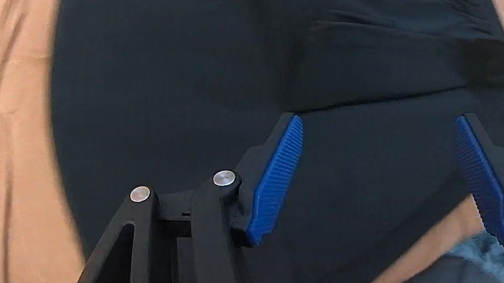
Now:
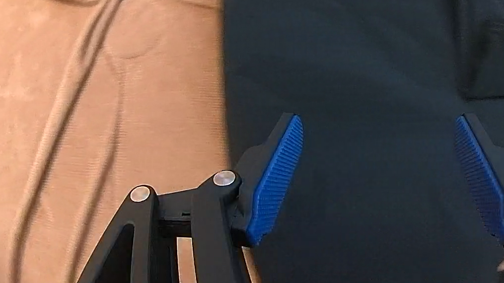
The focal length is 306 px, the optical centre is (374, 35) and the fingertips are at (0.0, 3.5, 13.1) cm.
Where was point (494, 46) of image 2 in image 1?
[311, 50]
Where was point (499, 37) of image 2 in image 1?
[316, 39]
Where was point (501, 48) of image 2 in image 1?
[322, 50]
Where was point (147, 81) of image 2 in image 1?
[22, 131]
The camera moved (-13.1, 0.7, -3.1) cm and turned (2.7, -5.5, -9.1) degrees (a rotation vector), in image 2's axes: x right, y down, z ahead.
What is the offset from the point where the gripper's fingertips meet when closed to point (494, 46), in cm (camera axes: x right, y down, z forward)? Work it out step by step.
Same point in image 1: (311, 50)
Lens distortion: small
Without the rotation = (311, 50) rotated by (-2.7, 5.5, 9.1) degrees = (338, 56)
Shift in x = 338 − 494 = -156 px
Pixels from centre = 338 − 374 = -36 px
Depth = (focal length × move right − pixels from centre × move ahead) / shift = (306 × (-13.1) − (-36) × (-3.1)) / (-156) = (-4008.6 − 111.6) / (-156) = -4120.2 / (-156) = 26.4 cm
Right of the camera ≈ 10.9 cm
Down from the camera ≈ 1.0 cm
Offset = (right, down, depth) − fingertips = (10.9, 1.0, 26.4) − (0.0, 3.5, 13.1) = (10.9, -2.5, 13.3) cm
Between the fingers? no
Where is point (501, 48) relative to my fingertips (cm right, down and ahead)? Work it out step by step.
Same point in image 1: (322, 50)
Lens distortion: small
Without the rotation = (322, 50) rotated by (-2.7, 5.5, 9.1) degrees = (349, 58)
Shift in x = 349 − 501 = -152 px
Pixels from centre = 349 − 374 = -25 px
Depth = (focal length × move right − pixels from centre × move ahead) / shift = (306 × (-13.1) − (-25) × (-3.1)) / (-152) = (-4008.6 − 77.5) / (-152) = -4086.1 / (-152) = 26.9 cm
Right of the camera ≈ 11.9 cm
Down from the camera ≈ 1.2 cm
Offset = (right, down, depth) − fingertips = (11.9, 1.2, 26.9) − (0.0, 3.5, 13.1) = (11.9, -2.3, 13.8) cm
Between the fingers? no
